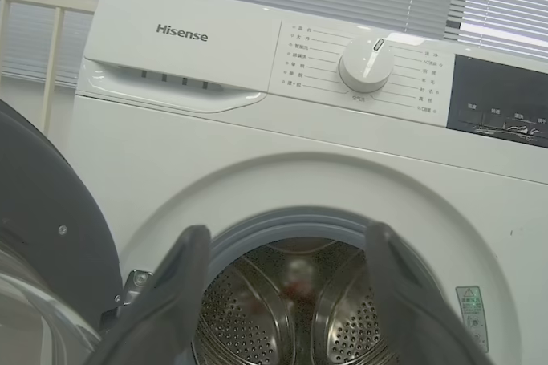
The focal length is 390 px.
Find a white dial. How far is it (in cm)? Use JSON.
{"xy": [366, 65], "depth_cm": 39.9}
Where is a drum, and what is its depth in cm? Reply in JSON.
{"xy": [253, 308], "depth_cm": 78.8}
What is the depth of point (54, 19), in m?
0.981
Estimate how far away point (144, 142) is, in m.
0.404
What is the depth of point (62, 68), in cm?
99.9
